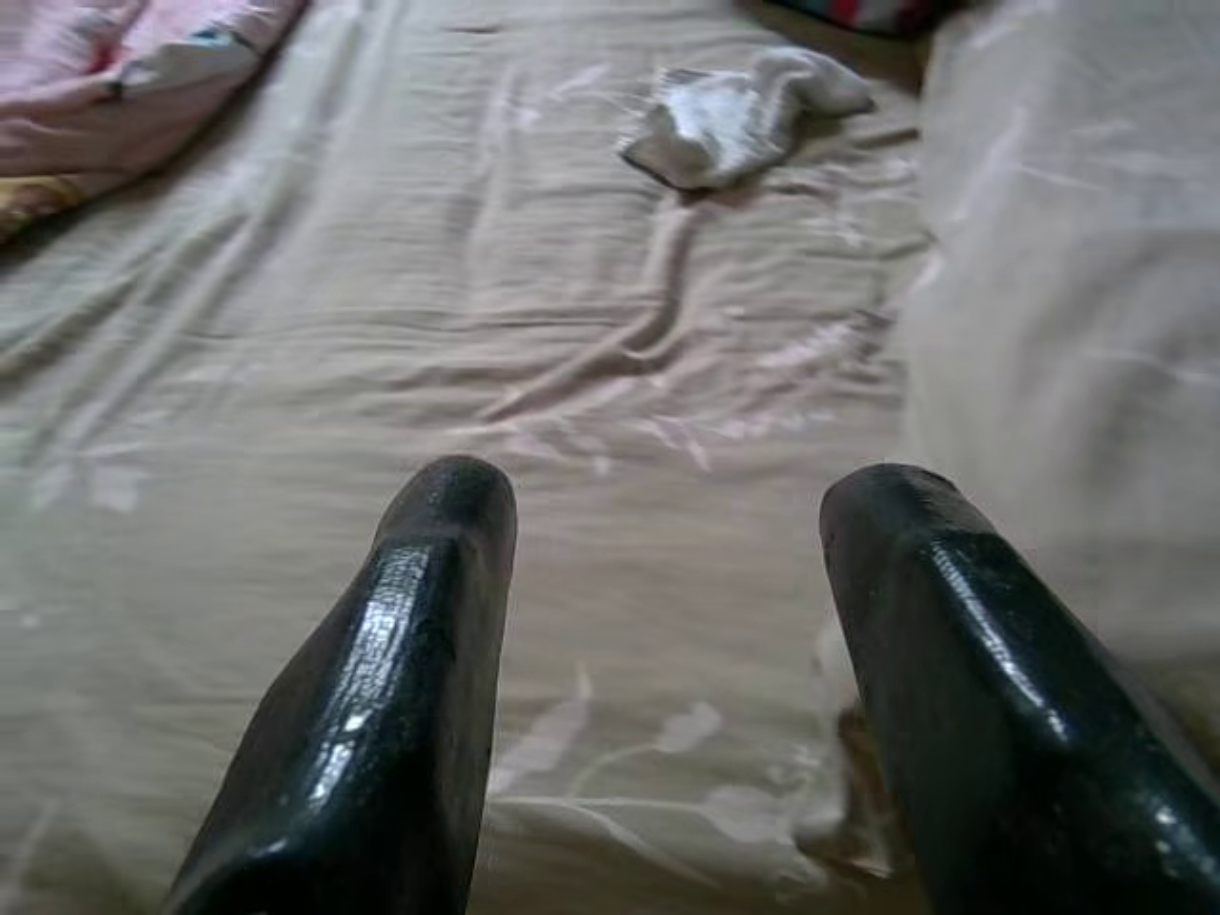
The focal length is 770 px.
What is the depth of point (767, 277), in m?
0.543
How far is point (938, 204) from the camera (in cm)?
52.0
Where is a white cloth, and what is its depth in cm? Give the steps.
Location: (734, 119)
Edge pixels: (622, 148), (870, 87)
Apparent size = √((870 − 622)² + (148 − 87)²) = 255 px
Real size ≈ 22.5 cm
Distance from the camera = focal length × real size / apparent size = 770 × 22.5 / 255 = 67.9 cm
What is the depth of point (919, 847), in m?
0.075
